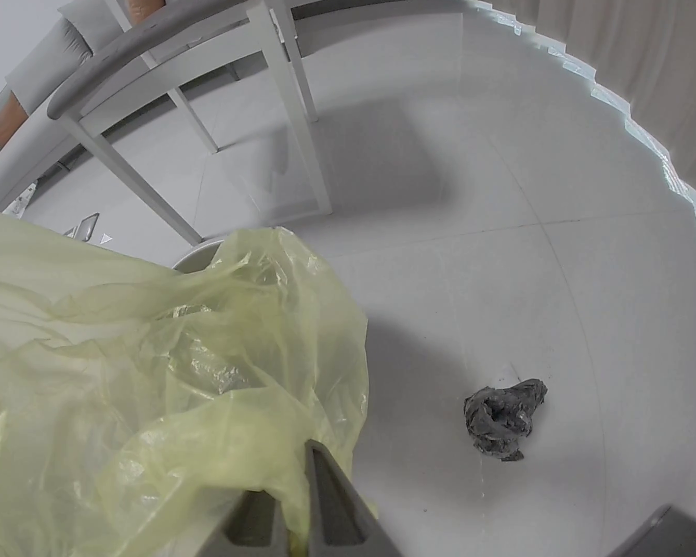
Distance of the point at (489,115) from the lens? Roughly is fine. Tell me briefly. Depth: 27 in.
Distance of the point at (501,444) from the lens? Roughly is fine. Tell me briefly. Depth: 10 in.
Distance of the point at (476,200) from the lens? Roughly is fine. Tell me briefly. Depth: 22 in.
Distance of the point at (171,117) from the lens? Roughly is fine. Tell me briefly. Depth: 39 in.
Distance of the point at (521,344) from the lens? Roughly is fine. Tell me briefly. Depth: 17 in.
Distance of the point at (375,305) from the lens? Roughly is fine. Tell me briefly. Depth: 19 in.
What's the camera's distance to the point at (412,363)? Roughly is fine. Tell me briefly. Maybe 17 in.
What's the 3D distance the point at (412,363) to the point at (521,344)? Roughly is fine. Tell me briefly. Roughly 8 in.
